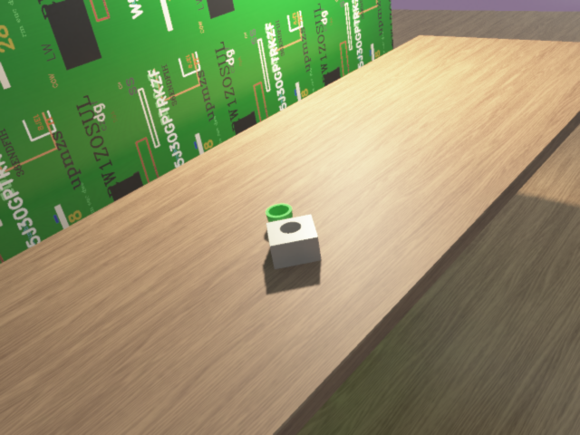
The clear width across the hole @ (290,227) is 3 cm.
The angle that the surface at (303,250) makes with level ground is 90 deg.
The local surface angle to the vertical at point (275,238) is 90 deg.
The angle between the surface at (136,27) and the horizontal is 90 deg.
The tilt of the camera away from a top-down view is 59 deg.
